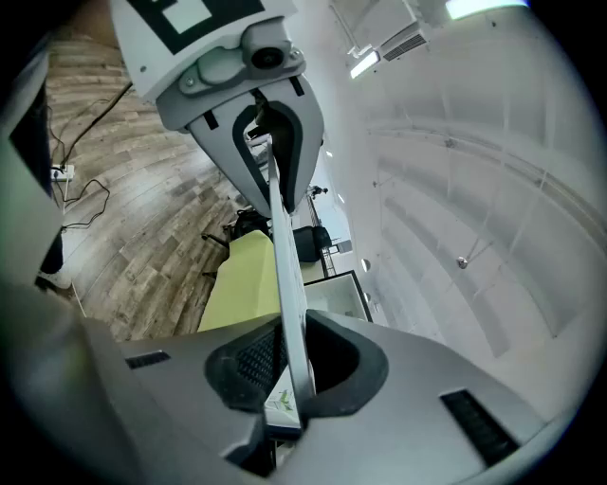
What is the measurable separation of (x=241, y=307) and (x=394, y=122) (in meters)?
4.103

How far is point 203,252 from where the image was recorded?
1.172 m

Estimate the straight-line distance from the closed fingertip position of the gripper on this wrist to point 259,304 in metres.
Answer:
0.606

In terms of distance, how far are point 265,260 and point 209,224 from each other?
95.9 centimetres

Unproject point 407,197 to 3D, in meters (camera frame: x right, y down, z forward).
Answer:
(2.619, -1.065, 3.045)

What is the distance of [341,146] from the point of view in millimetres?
3857

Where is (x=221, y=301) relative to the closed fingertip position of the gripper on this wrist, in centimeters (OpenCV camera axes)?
(-44.2, 28.9, 58.6)

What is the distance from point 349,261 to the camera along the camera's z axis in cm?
567.4

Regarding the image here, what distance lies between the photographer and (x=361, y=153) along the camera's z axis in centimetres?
370.1

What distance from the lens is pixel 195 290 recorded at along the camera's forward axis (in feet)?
3.172

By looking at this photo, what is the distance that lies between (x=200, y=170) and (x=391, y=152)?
4.045 meters

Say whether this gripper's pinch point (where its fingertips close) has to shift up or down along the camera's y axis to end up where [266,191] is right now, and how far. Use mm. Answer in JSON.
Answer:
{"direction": "up", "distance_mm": 93}

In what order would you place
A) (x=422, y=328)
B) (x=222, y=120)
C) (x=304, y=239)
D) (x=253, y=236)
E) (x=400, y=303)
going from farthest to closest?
(x=400, y=303) > (x=422, y=328) > (x=304, y=239) > (x=253, y=236) > (x=222, y=120)

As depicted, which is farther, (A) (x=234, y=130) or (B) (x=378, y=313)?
(B) (x=378, y=313)

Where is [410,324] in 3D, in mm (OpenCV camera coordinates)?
(3281, 2589, 3389)

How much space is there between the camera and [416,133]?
75.95 inches

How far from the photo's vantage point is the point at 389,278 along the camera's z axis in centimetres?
462.3

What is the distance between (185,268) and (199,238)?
340 mm

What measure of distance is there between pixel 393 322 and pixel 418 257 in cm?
276.4

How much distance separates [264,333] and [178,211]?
56.27 inches

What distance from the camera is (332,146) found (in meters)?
4.011

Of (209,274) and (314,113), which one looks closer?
(314,113)

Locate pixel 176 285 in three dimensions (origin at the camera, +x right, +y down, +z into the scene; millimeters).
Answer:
(-916, 333, 817)

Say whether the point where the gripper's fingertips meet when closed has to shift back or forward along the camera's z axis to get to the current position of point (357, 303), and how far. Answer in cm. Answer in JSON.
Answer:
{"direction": "forward", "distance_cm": 62.7}

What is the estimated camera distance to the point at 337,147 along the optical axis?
12.961 feet

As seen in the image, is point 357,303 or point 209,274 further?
point 209,274

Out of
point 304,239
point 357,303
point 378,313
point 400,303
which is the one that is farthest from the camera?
point 378,313
